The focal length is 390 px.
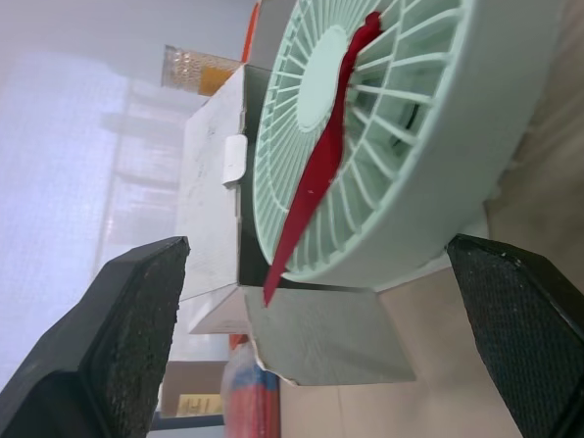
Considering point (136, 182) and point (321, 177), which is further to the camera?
point (136, 182)

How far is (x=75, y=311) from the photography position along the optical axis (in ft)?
0.208

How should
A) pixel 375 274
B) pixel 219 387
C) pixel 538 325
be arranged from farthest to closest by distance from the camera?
pixel 219 387, pixel 375 274, pixel 538 325

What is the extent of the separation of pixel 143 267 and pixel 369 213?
0.049m

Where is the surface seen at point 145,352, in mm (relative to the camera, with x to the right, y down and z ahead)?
(-27, 25, 72)

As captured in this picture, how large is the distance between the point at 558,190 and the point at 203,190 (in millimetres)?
202

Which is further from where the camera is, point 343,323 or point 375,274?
point 343,323

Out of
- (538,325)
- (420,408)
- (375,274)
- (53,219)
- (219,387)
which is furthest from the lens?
(53,219)

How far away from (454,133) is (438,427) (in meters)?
0.141

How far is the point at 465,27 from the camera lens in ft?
0.213

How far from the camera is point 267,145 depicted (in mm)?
188

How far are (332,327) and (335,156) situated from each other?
0.116m

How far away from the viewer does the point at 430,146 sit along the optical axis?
70mm

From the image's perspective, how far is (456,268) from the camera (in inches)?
3.88

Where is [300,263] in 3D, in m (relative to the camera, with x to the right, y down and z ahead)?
(0.003, 0.013, 0.115)

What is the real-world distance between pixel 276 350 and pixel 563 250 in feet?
0.394

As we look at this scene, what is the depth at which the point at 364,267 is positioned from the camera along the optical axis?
95 millimetres

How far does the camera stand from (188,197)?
27.9cm

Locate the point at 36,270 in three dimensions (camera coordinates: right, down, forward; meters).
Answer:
(-0.455, 0.093, 0.688)

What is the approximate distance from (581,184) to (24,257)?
0.815 metres

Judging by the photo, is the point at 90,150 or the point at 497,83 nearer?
the point at 497,83

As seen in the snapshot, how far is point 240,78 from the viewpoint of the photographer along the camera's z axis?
253mm

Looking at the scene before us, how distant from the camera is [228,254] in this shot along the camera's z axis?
0.702ft
